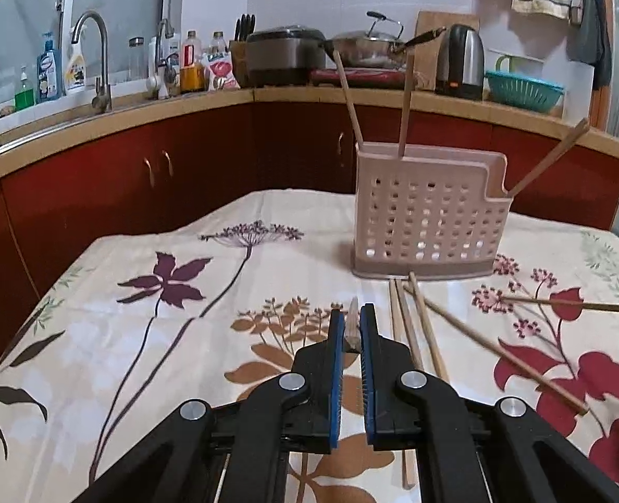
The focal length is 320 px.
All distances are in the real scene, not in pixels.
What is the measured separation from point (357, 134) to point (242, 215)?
12.95 inches

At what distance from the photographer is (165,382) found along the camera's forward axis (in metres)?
0.244

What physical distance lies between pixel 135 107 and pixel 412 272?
732mm

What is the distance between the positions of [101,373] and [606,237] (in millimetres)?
820

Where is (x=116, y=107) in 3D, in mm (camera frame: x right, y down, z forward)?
(-765, -537, 981)

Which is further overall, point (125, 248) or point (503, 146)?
point (503, 146)

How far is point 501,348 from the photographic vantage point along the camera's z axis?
0.257m

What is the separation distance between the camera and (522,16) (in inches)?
29.90

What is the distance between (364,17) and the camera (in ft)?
3.605

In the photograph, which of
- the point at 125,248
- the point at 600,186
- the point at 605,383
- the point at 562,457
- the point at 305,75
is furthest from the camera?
the point at 305,75

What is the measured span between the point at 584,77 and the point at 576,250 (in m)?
0.729

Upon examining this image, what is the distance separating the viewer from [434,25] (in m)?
0.955

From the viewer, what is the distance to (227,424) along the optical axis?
73 millimetres

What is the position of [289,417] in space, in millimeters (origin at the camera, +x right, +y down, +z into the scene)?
(-6, 42, 73)

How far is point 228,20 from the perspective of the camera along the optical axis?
1293 mm

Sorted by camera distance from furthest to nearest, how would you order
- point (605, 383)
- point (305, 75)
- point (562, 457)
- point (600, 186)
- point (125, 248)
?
point (305, 75), point (600, 186), point (125, 248), point (605, 383), point (562, 457)

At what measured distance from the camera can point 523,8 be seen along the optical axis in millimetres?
698

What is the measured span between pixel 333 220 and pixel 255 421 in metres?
0.474

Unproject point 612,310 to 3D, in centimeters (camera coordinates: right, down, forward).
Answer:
(36.8, 8.0, 25.6)

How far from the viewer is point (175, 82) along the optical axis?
1.077 meters

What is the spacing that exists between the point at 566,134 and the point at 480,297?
0.515m

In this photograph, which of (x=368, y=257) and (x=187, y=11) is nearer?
(x=368, y=257)
